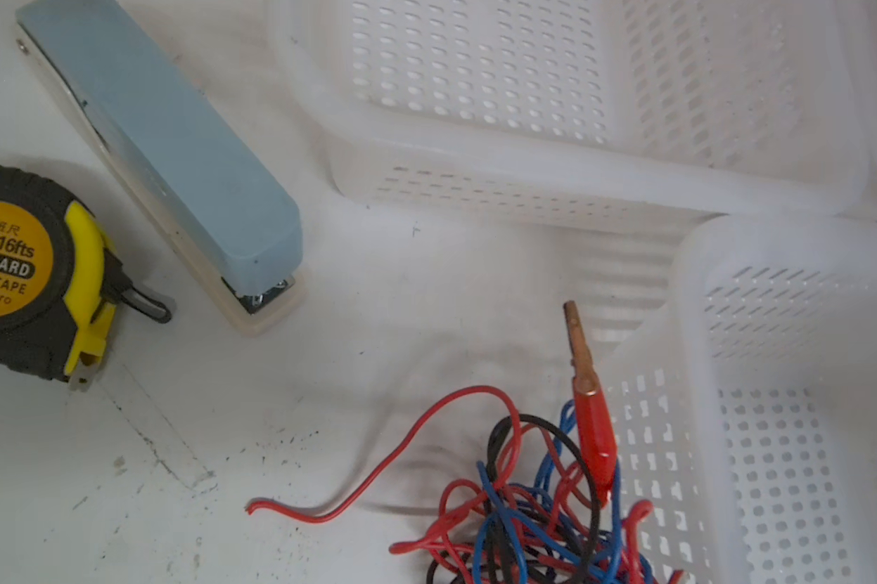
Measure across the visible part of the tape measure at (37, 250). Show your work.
Physical size ~ 6.6 cm
Endpoints: (5, 365), (56, 183)
Apparent size = sqrt((56 - 5)**2 + (365 - 183)**2) = 189 px
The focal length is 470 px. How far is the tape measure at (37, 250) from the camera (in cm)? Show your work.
Distance from the camera = focal length * physical size / apparent size = 470 * 6.6 / 189 = 16.4 cm
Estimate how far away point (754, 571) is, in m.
0.271
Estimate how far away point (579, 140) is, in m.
0.304
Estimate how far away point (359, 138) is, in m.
0.143
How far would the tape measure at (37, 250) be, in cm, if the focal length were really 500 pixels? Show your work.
Distance from the camera = focal length * physical size / apparent size = 500 * 6.6 / 189 = 17.5 cm
